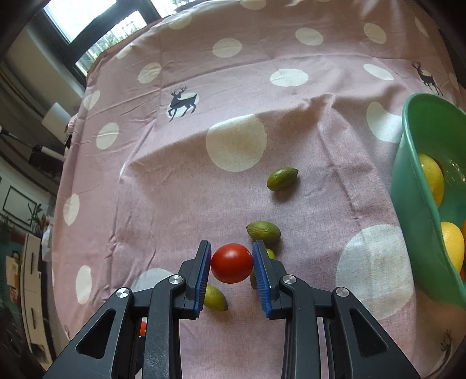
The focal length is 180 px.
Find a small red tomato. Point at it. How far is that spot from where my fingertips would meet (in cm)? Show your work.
Where the fingertips would meet: pixel (233, 249), depth ≈ 12.9 cm
Small red tomato: pixel (232, 262), depth ≈ 10.5 cm
Forward = object depth − fingertip depth = 10.5 − 12.9 = -2.4 cm
Right of the fingertips ≈ -0.1 cm
Down from the fingertips ≈ 0.2 cm
Distance = √(forward² + right² + down²) = √((-2.4)² + (-0.1)² + 0.2²) = 2.4 cm
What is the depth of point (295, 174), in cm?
15.6
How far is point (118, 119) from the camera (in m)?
0.33
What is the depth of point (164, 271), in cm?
16.7
